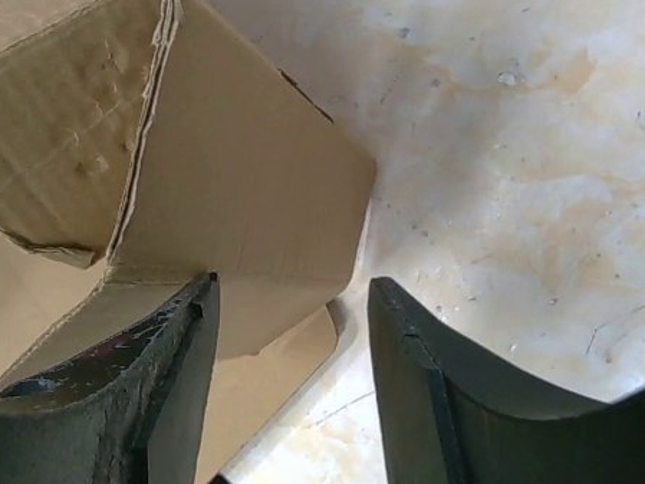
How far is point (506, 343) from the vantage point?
259mm

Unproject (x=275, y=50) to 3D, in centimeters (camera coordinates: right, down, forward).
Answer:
(-2.6, -10.5, 30.4)

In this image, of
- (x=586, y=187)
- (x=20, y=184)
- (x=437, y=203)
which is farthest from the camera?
(x=437, y=203)

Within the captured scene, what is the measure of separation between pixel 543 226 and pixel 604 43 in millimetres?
80

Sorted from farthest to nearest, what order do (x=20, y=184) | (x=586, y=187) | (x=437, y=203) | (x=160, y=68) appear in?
(x=437, y=203), (x=586, y=187), (x=20, y=184), (x=160, y=68)

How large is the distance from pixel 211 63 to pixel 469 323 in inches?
7.09

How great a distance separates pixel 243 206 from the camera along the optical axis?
0.553 ft

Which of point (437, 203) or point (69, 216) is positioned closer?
point (69, 216)

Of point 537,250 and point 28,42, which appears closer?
point 28,42

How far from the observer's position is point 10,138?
138 millimetres

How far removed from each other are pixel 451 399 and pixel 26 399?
0.05 meters

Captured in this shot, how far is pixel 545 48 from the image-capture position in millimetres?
245

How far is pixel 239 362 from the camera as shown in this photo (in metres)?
0.29

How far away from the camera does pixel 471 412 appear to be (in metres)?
0.06

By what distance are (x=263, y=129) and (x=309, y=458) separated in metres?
0.20

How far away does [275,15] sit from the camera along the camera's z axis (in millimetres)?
303

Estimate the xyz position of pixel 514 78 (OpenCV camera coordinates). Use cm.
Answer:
(8.6, -7.3, 25.1)

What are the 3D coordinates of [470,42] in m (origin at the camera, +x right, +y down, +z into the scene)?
(0.068, -0.093, 0.258)

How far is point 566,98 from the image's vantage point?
24.2cm

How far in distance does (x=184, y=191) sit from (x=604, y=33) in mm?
195

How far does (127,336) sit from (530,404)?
65 mm

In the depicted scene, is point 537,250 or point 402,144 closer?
point 537,250

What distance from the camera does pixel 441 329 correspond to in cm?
10.4
